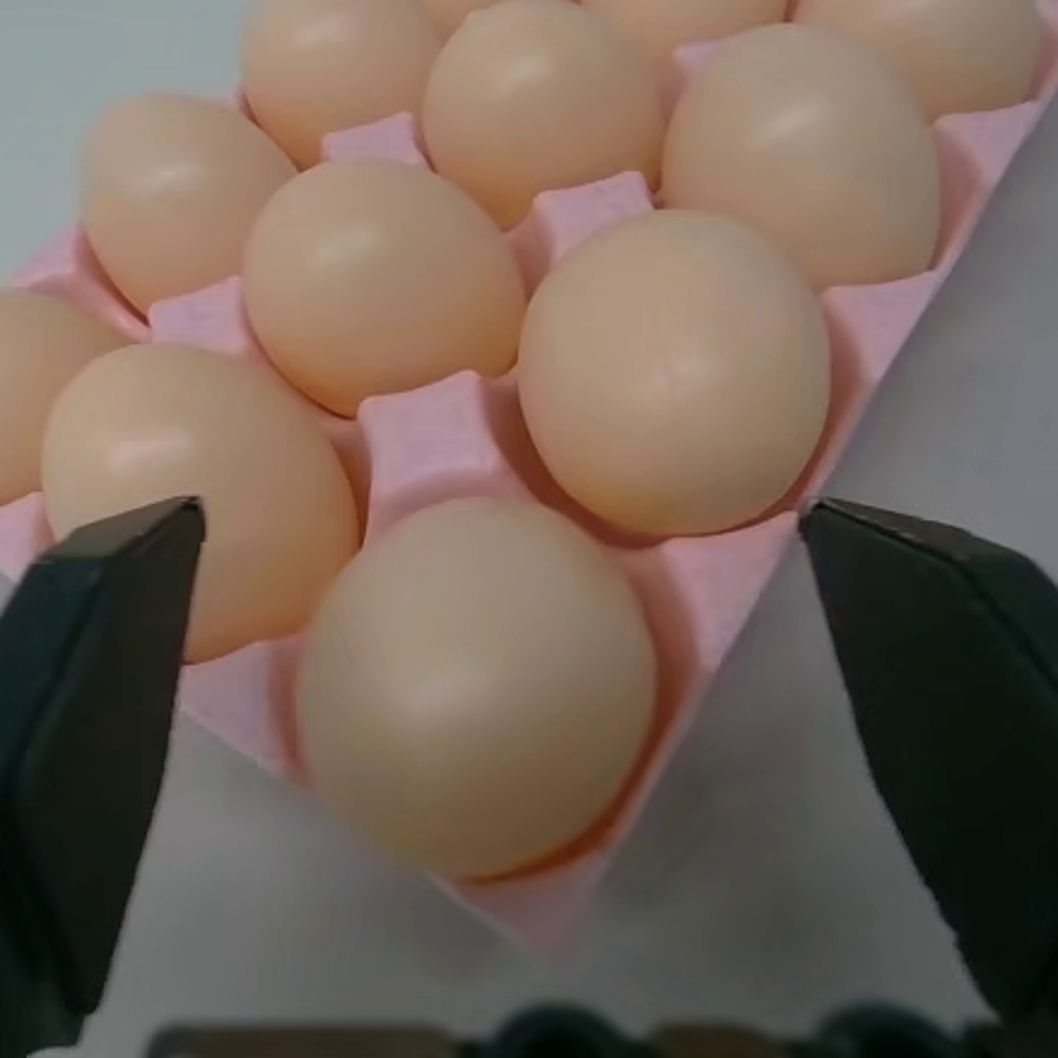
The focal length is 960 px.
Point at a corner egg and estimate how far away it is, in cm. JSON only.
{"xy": [473, 683], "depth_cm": 9.2}
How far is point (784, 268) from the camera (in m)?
0.117
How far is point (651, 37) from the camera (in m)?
0.175
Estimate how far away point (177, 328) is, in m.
0.147
